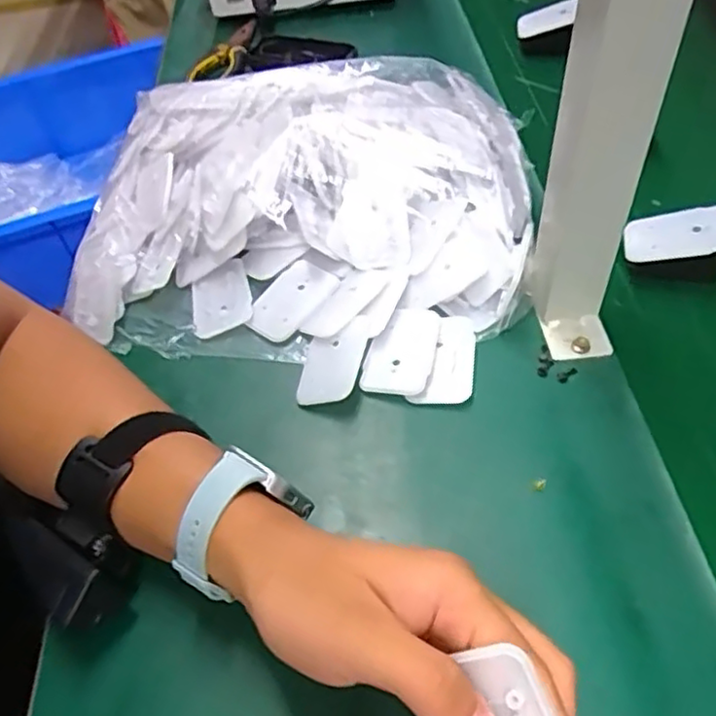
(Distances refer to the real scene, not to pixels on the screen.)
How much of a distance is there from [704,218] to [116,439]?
1.324ft

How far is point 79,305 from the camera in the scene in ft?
1.582

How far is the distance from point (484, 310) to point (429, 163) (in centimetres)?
11.8

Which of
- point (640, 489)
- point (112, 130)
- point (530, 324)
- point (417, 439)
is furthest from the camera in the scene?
point (112, 130)

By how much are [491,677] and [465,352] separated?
234 mm

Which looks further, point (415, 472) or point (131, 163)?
point (131, 163)

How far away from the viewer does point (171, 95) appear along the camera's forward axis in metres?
0.573

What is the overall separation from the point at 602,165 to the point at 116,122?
84.3cm

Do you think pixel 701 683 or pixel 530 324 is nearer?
pixel 701 683

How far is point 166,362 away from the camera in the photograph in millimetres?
456

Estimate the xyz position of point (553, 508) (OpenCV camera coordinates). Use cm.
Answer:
(10.8, 8.3, 36.3)

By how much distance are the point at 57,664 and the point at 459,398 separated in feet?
0.855

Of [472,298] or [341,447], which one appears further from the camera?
[472,298]

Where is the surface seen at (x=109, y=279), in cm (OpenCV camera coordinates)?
(-18.3, -5.8, 48.4)

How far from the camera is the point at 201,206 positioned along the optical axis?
0.492 meters

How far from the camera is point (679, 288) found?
0.467 metres

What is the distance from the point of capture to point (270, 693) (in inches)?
12.58

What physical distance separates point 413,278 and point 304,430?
0.441 feet

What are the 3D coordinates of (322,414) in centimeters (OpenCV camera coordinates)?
(-2.3, 3.6, 41.9)

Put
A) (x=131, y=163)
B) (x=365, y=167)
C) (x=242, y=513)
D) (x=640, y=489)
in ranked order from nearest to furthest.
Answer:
(x=242, y=513)
(x=640, y=489)
(x=365, y=167)
(x=131, y=163)

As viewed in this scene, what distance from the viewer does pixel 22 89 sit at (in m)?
1.016

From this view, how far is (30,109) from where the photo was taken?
102.7 centimetres

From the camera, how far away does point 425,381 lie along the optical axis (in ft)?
1.340
